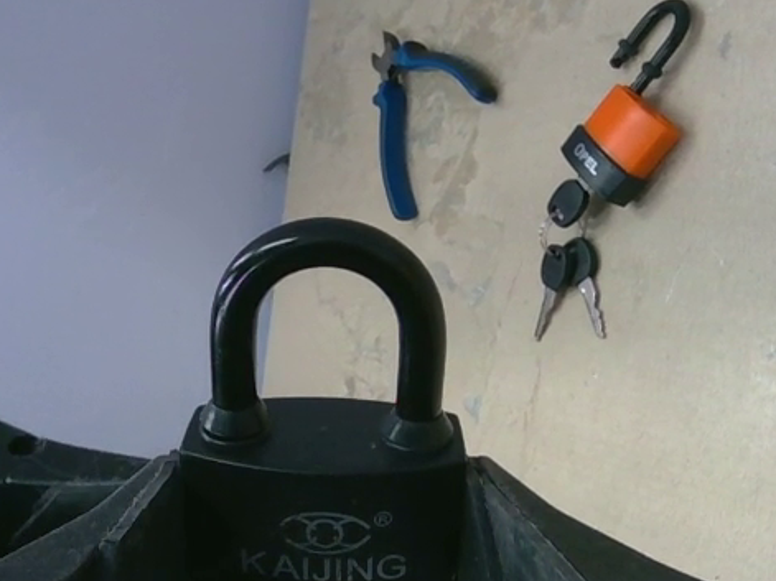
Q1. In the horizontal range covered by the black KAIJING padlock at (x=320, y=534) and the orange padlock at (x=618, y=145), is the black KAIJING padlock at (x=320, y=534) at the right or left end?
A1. Left.

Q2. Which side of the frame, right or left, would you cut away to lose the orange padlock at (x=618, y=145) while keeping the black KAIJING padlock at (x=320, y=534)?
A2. Right.

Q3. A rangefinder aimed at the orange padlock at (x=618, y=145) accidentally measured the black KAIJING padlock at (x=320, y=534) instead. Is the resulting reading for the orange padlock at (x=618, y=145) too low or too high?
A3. Too low.

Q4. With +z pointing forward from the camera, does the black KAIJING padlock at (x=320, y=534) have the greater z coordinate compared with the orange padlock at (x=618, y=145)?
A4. No.

